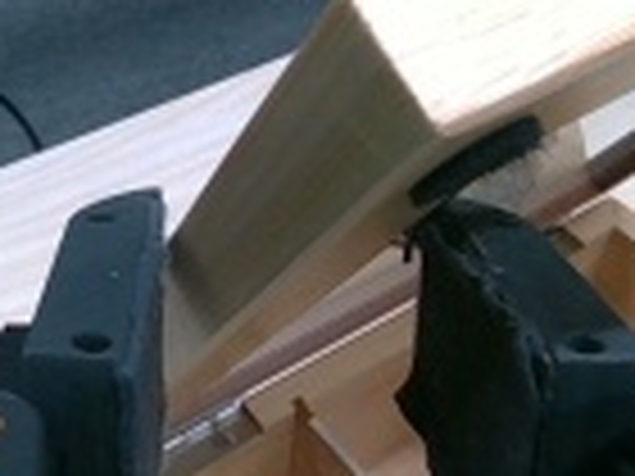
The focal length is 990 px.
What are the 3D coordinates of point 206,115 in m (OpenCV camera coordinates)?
(-0.059, -0.064, 0.513)

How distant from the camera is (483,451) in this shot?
0.289ft

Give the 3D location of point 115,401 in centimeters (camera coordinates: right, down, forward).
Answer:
(-1.6, 1.3, 7.4)

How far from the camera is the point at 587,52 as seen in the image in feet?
0.26

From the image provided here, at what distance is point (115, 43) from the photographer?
170.0 cm

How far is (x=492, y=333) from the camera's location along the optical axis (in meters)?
0.09

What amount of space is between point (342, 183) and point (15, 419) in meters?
0.03

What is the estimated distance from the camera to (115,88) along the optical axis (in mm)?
1604

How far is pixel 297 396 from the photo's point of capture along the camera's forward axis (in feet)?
0.96

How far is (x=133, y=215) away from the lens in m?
0.10

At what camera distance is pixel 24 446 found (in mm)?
67

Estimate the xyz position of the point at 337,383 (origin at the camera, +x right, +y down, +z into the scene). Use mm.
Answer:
(5, 44, 306)

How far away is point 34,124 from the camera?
4.980ft
